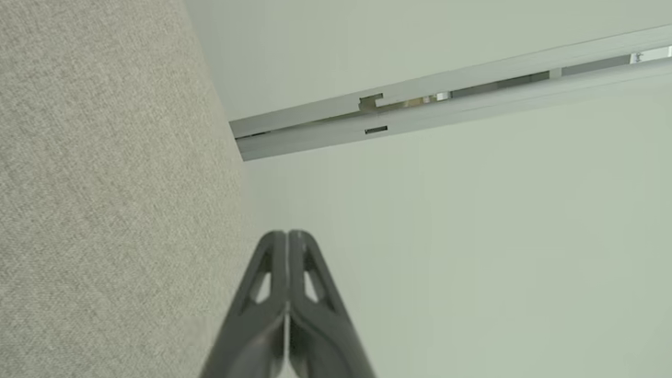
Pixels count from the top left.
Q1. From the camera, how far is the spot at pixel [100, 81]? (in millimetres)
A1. 220 mm

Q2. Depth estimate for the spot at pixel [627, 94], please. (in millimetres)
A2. 698 mm

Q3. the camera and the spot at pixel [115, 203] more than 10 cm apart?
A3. Yes

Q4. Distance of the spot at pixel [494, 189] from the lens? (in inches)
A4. 30.6 in

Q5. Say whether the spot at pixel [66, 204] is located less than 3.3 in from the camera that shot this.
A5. No

